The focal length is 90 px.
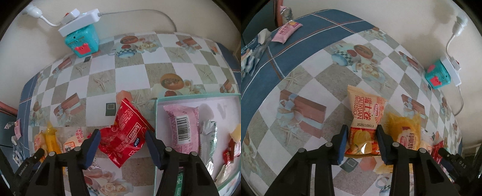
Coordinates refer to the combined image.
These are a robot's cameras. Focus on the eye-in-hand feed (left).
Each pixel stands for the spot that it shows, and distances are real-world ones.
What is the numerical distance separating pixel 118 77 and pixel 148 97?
3.06 inches

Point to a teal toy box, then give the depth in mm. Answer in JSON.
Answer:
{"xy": [82, 42], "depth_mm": 182}

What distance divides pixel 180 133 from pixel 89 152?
0.376 feet

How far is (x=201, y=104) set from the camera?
13.5cm

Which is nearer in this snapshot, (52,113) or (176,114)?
(176,114)

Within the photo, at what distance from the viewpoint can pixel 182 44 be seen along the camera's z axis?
0.609 feet

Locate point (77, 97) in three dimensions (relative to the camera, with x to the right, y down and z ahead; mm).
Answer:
(-104, -20, 198)

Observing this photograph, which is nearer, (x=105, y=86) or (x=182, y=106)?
(x=182, y=106)

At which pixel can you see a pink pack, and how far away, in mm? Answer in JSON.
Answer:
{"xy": [183, 123], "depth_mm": 106}

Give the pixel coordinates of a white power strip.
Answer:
(78,22)

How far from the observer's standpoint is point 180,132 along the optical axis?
10.6cm

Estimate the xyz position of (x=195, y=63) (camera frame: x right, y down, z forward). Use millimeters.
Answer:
(191, -110, 164)

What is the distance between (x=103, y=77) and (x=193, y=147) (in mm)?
218

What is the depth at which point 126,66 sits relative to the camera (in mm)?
196

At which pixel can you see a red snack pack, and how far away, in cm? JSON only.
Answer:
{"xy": [125, 120], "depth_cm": 12.9}

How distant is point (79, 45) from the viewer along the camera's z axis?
0.191 meters

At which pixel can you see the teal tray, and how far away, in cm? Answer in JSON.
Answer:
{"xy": [156, 120], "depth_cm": 12.3}

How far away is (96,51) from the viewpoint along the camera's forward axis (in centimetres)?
23.6

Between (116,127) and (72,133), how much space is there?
80 mm

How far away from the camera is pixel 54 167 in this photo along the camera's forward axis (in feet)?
0.147

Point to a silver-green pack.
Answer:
(209,135)

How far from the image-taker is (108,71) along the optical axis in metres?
0.201
